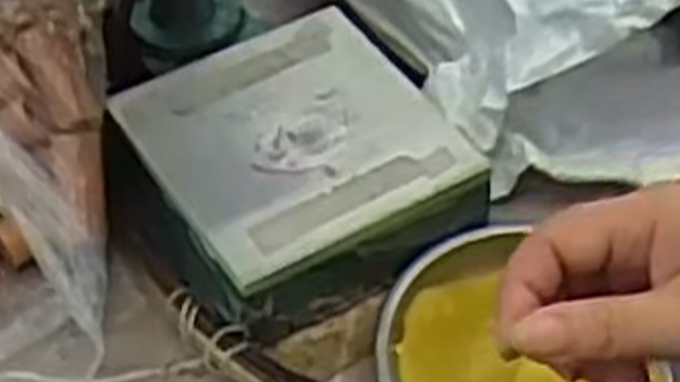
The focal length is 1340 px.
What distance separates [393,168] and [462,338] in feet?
0.244

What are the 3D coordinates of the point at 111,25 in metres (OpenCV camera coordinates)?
(-0.109, -0.079, 0.635)

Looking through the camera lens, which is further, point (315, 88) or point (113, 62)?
point (113, 62)

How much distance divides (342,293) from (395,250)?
2.8 cm

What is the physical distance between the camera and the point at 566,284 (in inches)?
17.06

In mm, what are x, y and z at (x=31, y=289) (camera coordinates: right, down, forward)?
(-131, 42, 565)

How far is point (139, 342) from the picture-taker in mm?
556

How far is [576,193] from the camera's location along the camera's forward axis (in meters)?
0.609

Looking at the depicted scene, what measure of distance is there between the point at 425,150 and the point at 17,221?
0.172m

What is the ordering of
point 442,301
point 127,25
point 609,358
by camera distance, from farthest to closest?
1. point 127,25
2. point 442,301
3. point 609,358

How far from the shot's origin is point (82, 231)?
0.553 m

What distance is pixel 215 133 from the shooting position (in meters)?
0.562

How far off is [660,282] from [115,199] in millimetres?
251

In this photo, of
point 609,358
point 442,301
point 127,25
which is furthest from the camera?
point 127,25

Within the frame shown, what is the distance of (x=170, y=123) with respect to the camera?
0.582 m

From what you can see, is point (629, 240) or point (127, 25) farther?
point (127, 25)

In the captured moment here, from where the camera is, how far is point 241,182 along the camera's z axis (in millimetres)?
544

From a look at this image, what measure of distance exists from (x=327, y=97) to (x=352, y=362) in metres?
0.114

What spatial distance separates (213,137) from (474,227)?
11.6cm

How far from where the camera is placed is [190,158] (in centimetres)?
55.9

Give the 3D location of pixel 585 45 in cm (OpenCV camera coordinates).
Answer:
(10.1, -6.0, 56.0)

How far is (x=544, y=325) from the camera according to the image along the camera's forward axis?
417 millimetres
